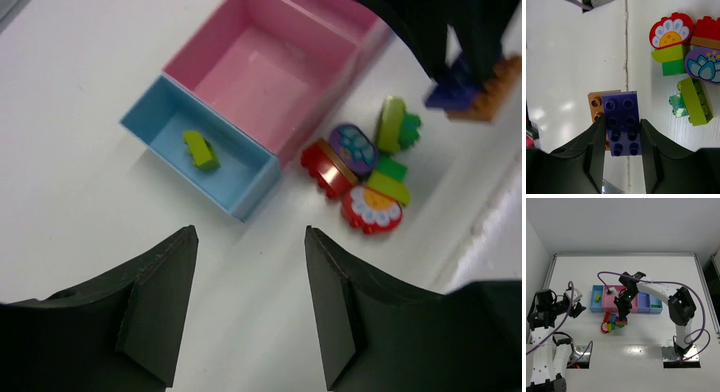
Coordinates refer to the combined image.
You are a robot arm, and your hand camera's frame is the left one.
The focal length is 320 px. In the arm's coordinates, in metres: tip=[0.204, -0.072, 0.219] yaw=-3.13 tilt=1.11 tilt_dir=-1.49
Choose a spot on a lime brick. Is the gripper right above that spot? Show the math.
Lime brick: pixel (200, 151)
Spot straight below the gripper: (286, 258)
Offset right in the image ≈ -0.092 m
Offset up in the image ≈ 0.118 m
Image right, in the arm's axes = (cos(yaw), sin(yaw)) = (cos(-3.13), sin(-3.13)) = (-1.000, -0.012)
Image up, in the arm's axes = (-sin(yaw), cos(yaw)) = (0.012, -1.000)
Move = offset right × image right + offset up × image up = -0.092 × (-1.000, -0.012) + 0.118 × (0.012, -1.000) = (0.093, -0.117) m
New position = tip + move = (0.204, -0.072) + (0.093, -0.117) = (0.297, -0.189) m
Distance to move = √(0.093² + (-0.117)²) = 0.149 m
Lined up (within 0.02 m)? 0.149 ≥ 0.02, so no
